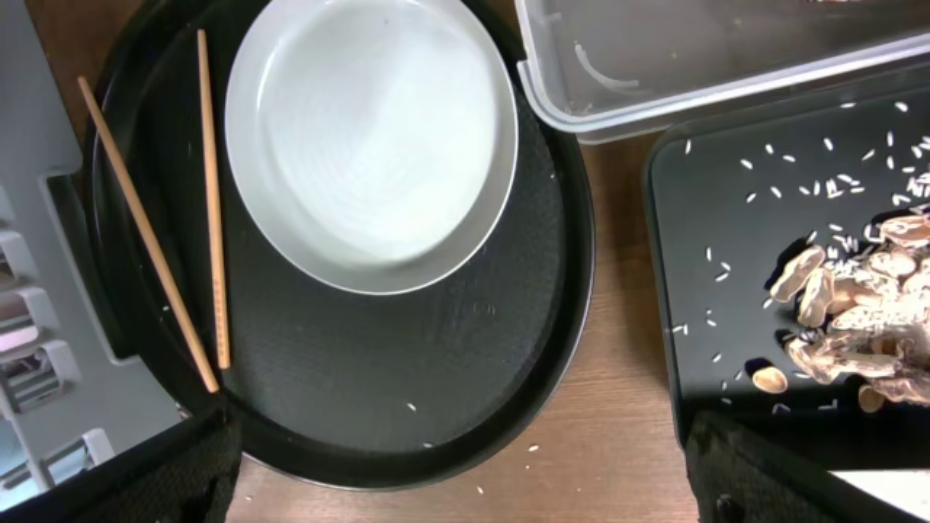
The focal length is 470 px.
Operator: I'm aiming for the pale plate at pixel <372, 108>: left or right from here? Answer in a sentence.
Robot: Aligning the TCP with the pale plate at pixel <372, 108> requires a shift to the left.
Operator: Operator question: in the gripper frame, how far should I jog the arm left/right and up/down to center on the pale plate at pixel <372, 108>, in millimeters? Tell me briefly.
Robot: Move 56 millimeters left and 36 millimeters up.
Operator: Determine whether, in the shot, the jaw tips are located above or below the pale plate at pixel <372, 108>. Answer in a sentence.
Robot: The jaw tips appear below the pale plate at pixel <372, 108> in the shot.
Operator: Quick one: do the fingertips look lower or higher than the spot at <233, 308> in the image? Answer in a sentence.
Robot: The fingertips are lower in the image.
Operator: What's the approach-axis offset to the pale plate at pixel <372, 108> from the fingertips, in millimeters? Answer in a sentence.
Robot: The gripper's remaining advance to be level with the pale plate at pixel <372, 108> is 231 millimeters.
